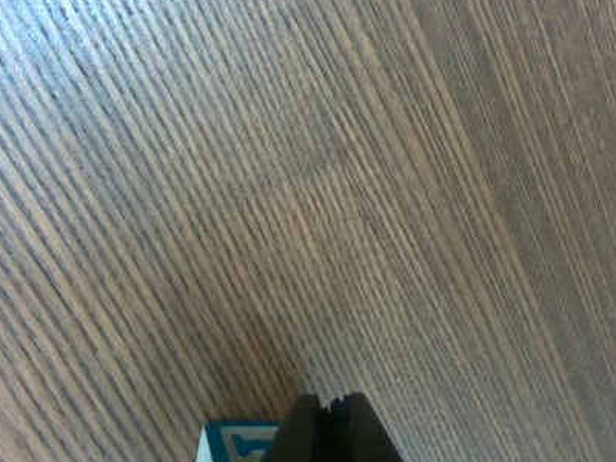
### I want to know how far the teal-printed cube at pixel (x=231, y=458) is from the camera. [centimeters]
10.5cm

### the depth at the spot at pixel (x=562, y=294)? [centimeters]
14.4cm

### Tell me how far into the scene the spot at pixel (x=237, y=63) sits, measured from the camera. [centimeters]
10.9cm

